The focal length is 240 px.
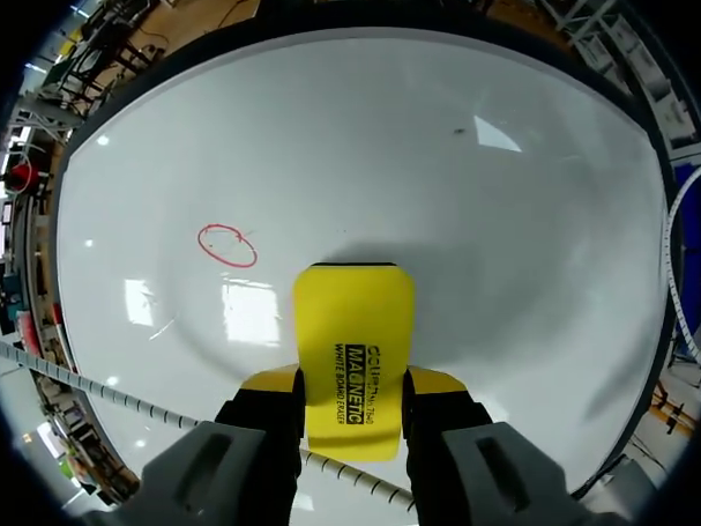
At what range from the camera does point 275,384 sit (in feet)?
0.267

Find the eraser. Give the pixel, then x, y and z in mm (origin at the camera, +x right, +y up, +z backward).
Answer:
(353, 326), at (1, -24, -90)

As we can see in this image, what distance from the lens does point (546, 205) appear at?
11.4 centimetres

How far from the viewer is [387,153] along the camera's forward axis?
4.74 inches

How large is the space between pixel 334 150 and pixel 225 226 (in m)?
0.076

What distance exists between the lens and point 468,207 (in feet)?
0.390

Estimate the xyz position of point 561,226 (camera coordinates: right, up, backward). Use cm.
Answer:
(13.9, 2.4, -11.4)

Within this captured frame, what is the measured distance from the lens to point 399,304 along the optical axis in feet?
0.290

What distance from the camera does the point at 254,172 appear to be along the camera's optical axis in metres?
0.126

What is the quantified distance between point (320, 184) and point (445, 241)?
0.237ft

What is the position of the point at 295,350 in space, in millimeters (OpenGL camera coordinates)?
(-32, -50, -130)

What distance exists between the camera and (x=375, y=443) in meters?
0.093

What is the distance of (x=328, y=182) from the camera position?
12.4 cm

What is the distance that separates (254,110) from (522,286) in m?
0.197

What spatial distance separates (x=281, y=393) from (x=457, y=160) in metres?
0.141

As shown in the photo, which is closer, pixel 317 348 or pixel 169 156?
pixel 317 348

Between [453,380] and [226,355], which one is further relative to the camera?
[226,355]

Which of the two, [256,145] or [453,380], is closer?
[453,380]
